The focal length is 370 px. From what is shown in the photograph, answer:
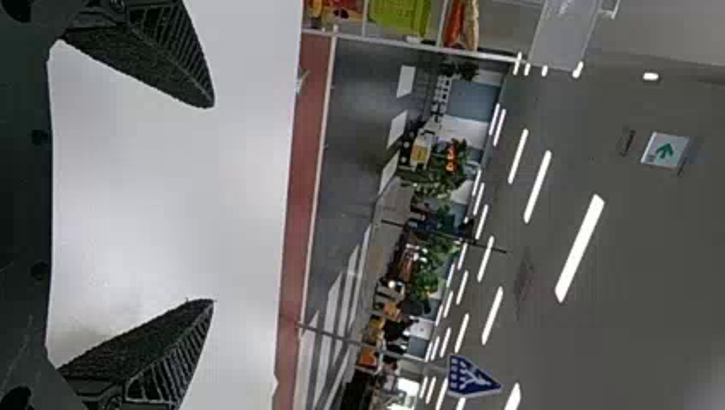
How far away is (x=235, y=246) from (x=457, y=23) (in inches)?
45.66

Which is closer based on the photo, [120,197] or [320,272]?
[120,197]

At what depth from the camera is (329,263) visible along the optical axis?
4474 millimetres

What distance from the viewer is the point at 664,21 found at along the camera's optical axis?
1.652 metres

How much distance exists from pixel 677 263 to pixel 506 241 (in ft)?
16.732

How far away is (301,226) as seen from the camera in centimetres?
326.3

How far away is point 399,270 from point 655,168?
8123 mm

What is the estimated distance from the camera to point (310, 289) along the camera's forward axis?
12.918 feet

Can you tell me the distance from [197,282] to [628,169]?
13.374ft

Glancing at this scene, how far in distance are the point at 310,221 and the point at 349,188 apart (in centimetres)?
122.4

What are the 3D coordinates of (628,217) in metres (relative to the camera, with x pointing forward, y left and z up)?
(3.261, -2.362, -0.128)

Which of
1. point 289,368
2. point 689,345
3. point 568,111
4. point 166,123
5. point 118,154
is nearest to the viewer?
point 118,154

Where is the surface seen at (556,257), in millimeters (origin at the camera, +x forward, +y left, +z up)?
(4716, -2481, -689)

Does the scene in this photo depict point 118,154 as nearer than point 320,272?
Yes

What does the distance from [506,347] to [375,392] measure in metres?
4.136

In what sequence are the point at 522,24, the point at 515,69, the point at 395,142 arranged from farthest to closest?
1. the point at 515,69
2. the point at 395,142
3. the point at 522,24

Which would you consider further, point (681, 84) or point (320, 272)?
point (320, 272)

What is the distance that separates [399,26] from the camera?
132.7 cm

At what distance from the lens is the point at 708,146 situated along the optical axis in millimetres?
2468

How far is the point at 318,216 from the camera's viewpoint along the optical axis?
12.012 feet

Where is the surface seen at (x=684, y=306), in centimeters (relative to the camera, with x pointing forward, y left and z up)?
(239.5, -210.5, -67.6)

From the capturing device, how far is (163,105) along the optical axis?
289 millimetres

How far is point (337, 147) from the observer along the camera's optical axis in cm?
372.8
